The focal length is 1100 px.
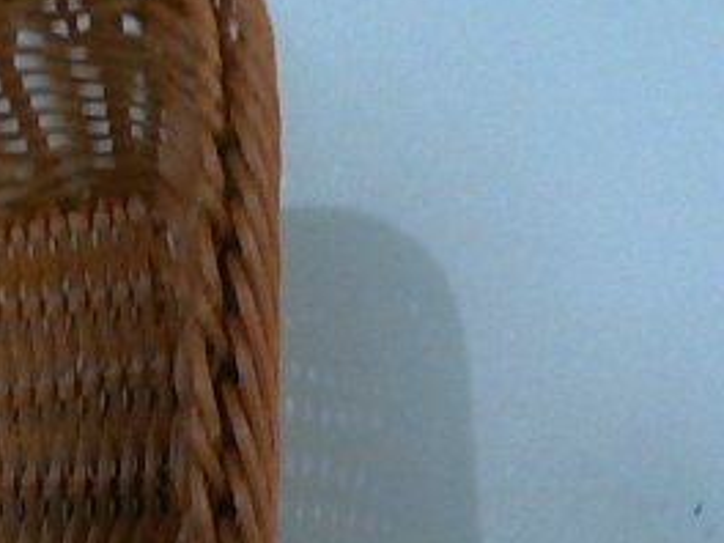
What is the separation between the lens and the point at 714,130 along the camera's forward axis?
280 millimetres

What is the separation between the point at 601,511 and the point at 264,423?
9.7 cm

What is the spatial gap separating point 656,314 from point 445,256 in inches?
2.09

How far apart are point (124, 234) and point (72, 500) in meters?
0.065

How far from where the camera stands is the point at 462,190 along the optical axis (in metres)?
0.280

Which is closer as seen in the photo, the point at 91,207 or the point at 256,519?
the point at 256,519

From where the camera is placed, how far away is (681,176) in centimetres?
27.5

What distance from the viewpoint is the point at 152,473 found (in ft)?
0.784

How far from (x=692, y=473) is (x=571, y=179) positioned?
81mm

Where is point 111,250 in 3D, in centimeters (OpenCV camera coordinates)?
(-5.9, -0.4, 26.6)

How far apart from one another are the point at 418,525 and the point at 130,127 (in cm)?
10.8

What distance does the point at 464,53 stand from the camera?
29.9 cm

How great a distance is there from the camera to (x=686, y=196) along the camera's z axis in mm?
272

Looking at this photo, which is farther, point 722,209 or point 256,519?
point 722,209

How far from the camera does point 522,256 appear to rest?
27.0cm

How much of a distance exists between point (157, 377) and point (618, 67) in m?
0.143

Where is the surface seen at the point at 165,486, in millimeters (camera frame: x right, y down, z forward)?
(-43, 48, 239)

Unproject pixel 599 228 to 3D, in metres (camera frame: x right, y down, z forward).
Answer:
(0.058, -0.010, 0.271)

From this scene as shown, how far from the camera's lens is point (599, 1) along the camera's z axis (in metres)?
0.302

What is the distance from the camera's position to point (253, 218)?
18.8 cm
